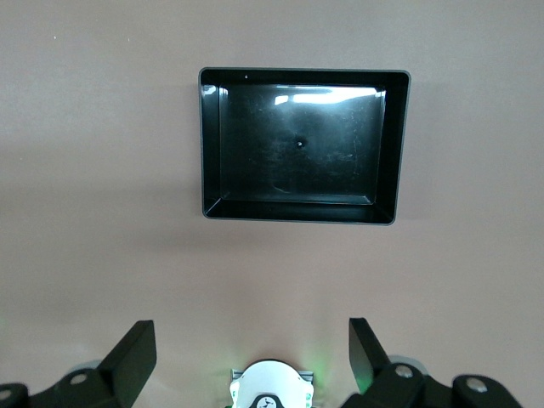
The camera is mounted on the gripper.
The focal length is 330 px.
Seen from the camera, the spot at (488, 257) lies at a depth of 25 in.
From the lens, the spot at (423, 262) is about 26 in away.
The camera is separated from the spot at (150, 291) by 28 in.
The distance from the camera to the spot at (365, 295) is 27 in.
From where the picture was taken, the spot at (503, 248) is about 25 in away.
Measured from the camera, the spot at (358, 315) is 27 in away.
